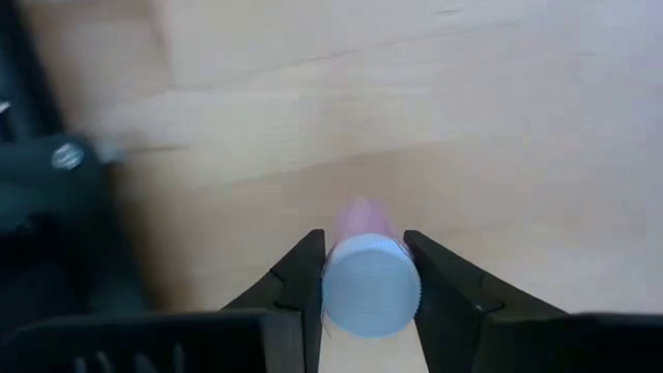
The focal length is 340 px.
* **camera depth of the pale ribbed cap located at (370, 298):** 82 mm
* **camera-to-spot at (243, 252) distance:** 173 mm
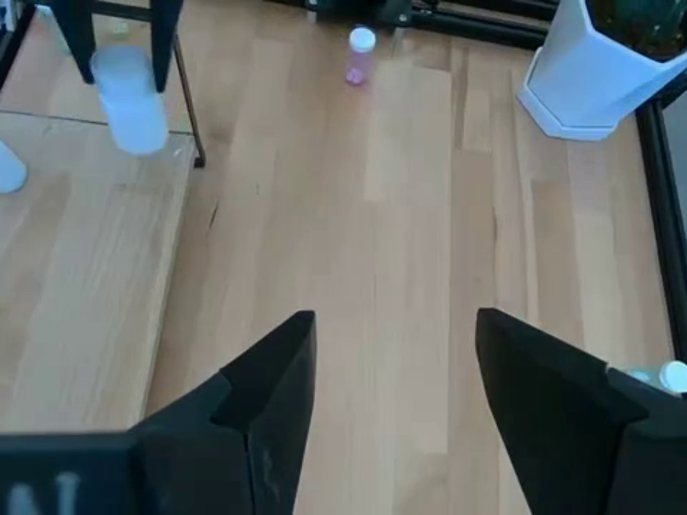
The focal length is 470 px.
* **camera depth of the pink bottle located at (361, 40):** 473 mm
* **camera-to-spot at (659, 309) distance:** 483 mm
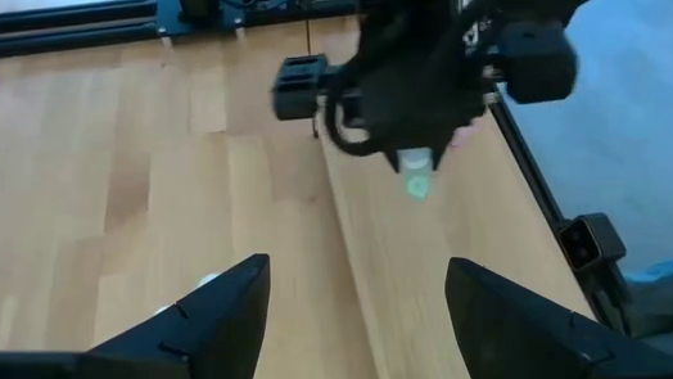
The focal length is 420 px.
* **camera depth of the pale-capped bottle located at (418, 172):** 338 mm
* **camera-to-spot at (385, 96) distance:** 216 mm
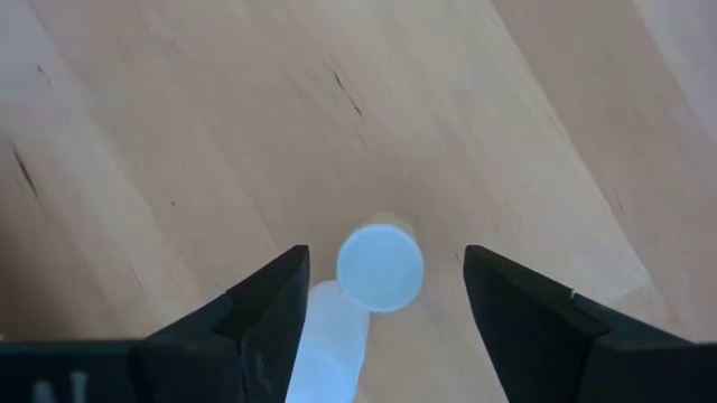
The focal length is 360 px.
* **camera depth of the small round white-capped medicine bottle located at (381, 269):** 108 mm
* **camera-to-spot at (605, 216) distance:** 157 mm
